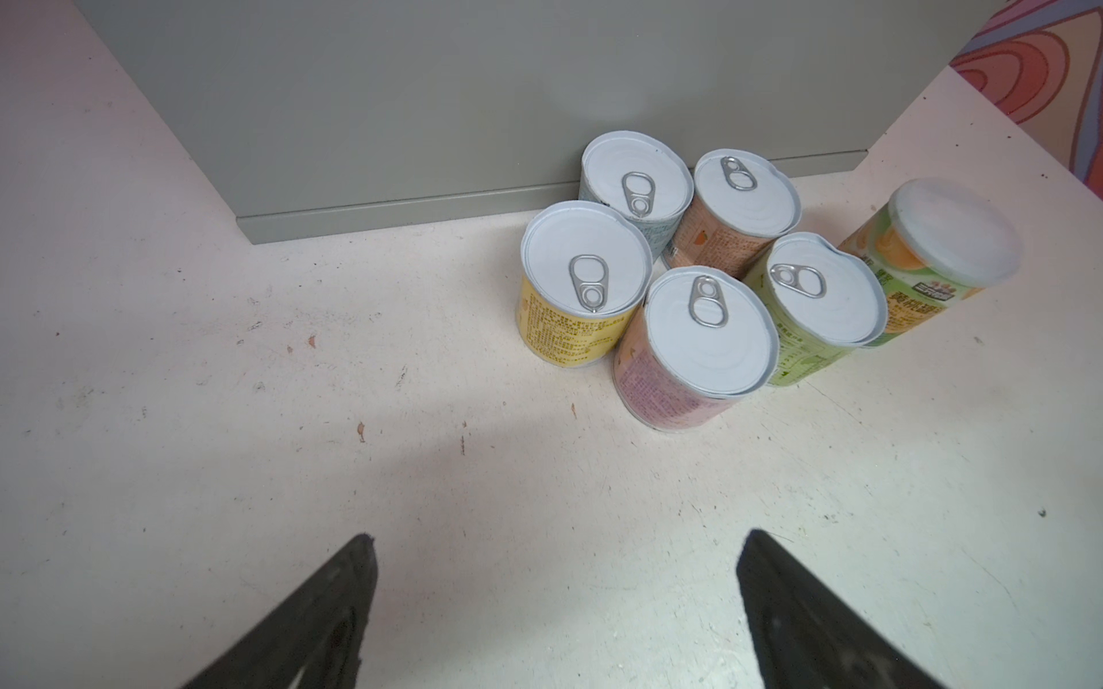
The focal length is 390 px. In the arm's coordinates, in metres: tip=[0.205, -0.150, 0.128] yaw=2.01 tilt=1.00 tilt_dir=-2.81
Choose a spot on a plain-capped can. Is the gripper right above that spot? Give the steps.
Plain-capped can: pixel (637, 178)
Going straight down, the gripper lands at: (513, 570)
Error right in the image ≈ 0.065 m
Error up in the image ≈ 0.205 m
Image right, in the arm's axes = (cos(yaw), sin(yaw)) = (cos(2.01), sin(2.01)) = (-0.425, 0.905)
Image up, in the arm's axes = (-sin(yaw), cos(yaw)) = (-0.905, -0.425)
Move = error right · image right + error up · image up = 0.065 · (-0.425, 0.905) + 0.205 · (-0.905, -0.425) = (-0.213, -0.028) m
New position = tip + move = (0.205, -0.150) + (-0.213, -0.028) = (-0.008, -0.178) m
Distance to move = √((-0.213)² + (-0.028)²) = 0.215 m
Lined up (within 0.02 m)? 0.215 ≥ 0.02, so no
